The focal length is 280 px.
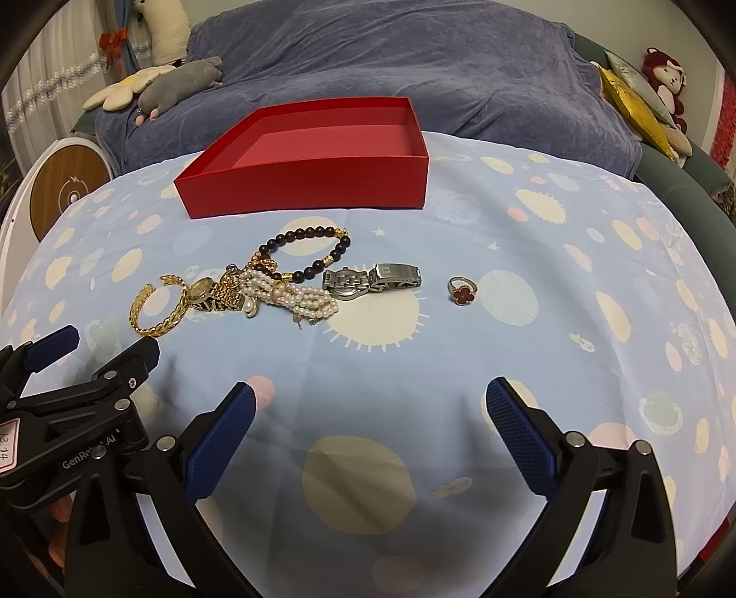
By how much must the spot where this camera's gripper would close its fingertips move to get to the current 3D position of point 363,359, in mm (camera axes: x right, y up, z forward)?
(-4, 3, 25)

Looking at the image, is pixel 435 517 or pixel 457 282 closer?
pixel 435 517

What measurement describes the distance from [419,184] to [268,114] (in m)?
0.31

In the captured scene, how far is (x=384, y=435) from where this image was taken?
0.13 meters

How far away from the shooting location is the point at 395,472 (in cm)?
11.6

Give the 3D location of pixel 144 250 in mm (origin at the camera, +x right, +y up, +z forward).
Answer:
(-232, 49, 223)

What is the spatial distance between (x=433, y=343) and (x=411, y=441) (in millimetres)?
58

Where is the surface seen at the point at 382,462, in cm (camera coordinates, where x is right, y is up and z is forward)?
(0.7, -7.8, 11.9)

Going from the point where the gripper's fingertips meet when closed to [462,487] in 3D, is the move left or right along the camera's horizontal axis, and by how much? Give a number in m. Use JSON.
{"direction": "right", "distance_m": 0.044}

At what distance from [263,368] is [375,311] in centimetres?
7.6

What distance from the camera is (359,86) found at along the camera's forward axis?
667 millimetres

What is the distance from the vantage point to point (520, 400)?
0.09 meters

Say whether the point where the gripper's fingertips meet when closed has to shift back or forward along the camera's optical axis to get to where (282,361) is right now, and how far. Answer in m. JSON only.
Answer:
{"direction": "forward", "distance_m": 0.025}

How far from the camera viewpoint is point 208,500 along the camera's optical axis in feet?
0.33

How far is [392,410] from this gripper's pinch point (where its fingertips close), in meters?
0.02

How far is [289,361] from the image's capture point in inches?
6.05

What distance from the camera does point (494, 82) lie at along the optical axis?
0.72 m

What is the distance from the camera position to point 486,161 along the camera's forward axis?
31.0 cm

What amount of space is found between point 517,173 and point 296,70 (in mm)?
1070

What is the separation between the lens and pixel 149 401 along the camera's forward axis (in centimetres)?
13.2

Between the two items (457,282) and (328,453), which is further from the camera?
(457,282)

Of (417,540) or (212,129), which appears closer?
(417,540)

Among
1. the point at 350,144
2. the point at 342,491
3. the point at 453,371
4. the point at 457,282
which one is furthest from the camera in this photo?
the point at 350,144

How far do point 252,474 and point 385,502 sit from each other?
0.07m

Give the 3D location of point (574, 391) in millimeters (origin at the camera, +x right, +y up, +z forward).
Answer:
(126, -57, 132)

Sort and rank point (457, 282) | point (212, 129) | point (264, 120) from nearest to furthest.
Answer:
1. point (457, 282)
2. point (264, 120)
3. point (212, 129)

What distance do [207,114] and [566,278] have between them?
3.484 feet
